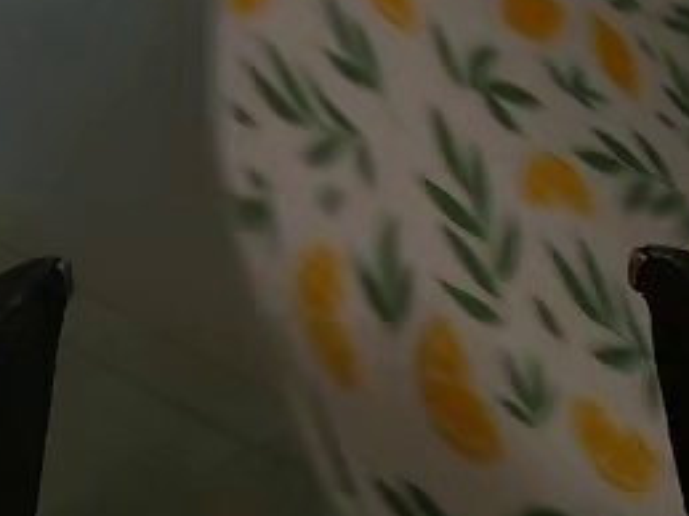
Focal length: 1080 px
**Question:** From where this photo was taken, how far away is pixel (17, 416), in inches?
**Answer:** About 3.7in

**Question:** How far does the camera sit from pixel (325, 195), in inches?
**Answer:** About 6.9in

**Question:** Find the distance between pixel (559, 73) and the camera. Measure in inches.
**Answer:** About 9.0in

**Question:** How far is pixel (514, 81) from me, looking through this camera, in inches?
**Answer:** About 8.6in

